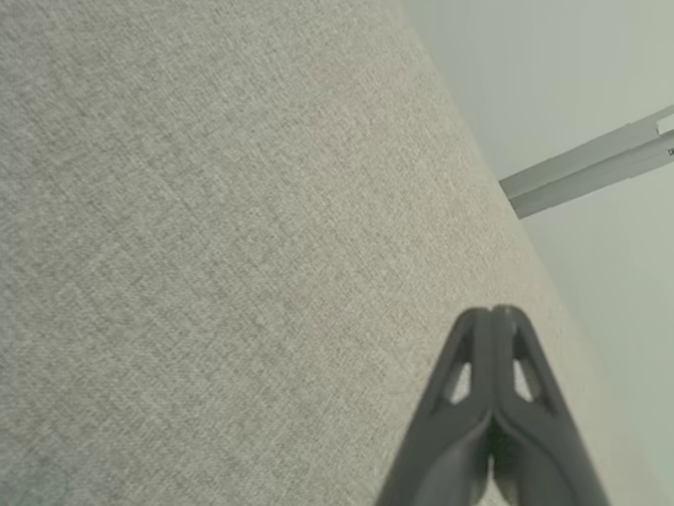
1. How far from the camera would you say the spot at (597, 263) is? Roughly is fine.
Maybe 79cm.
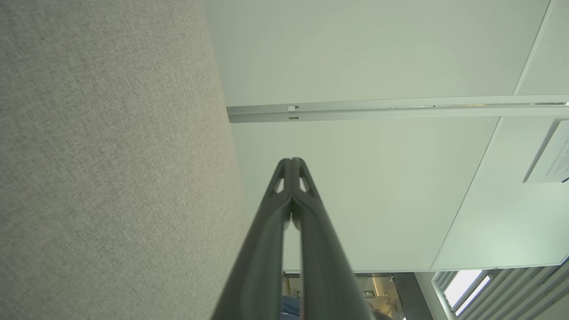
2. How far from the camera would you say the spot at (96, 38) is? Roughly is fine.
Maybe 15cm.
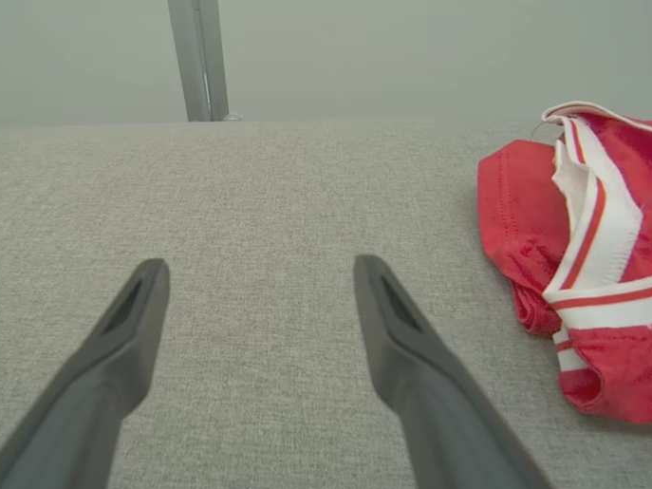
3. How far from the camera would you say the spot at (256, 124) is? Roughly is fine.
Maybe 44cm.
